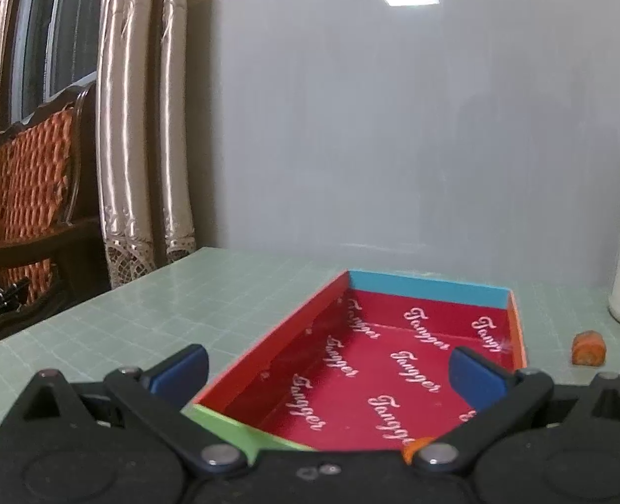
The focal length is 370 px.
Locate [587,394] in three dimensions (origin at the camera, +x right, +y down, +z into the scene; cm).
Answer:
(6.9, 3.6, 6.8)

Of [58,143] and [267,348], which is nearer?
[267,348]

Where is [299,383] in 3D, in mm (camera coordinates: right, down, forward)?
(-9, 103, 276)

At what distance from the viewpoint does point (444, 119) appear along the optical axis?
50.5 cm

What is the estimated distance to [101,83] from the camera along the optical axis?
1.986 ft

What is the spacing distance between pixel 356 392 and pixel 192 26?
0.762 metres

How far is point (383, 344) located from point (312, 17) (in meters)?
0.544

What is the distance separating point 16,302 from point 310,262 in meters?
0.682

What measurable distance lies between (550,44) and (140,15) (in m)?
0.710

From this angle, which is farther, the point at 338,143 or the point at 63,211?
the point at 63,211

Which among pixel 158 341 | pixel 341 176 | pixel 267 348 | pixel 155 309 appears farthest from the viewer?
pixel 341 176

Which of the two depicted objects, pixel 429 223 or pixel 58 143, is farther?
pixel 58 143

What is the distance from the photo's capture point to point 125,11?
54.2cm

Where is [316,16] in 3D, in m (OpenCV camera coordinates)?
(0.006, -0.406, 0.545)

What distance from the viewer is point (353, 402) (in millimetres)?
253

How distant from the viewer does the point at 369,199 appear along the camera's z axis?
587 millimetres

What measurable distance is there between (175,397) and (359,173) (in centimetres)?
52.3

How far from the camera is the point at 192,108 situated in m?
0.696

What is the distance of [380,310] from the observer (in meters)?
0.363

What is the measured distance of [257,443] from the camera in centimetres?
15.4

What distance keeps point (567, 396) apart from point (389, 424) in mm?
171

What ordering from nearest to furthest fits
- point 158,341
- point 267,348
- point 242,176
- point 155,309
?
point 267,348 → point 158,341 → point 155,309 → point 242,176

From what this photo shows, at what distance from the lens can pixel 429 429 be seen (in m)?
0.216
